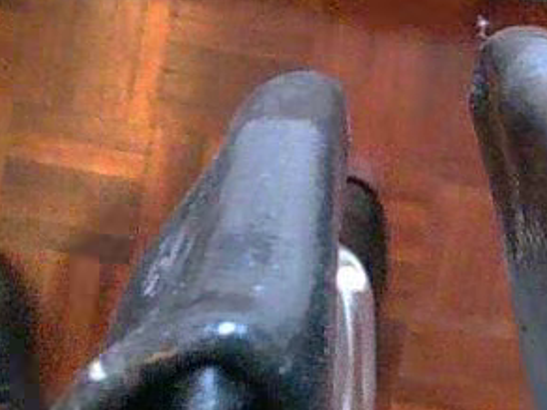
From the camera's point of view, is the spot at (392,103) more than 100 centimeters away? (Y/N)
N.
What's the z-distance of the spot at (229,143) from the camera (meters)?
About 0.075 meters.
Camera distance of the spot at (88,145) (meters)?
About 0.733 meters.
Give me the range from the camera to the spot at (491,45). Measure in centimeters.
About 8.7 centimeters.
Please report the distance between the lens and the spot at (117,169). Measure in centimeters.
About 73.1 centimeters.
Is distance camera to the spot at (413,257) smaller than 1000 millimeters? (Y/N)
Y.
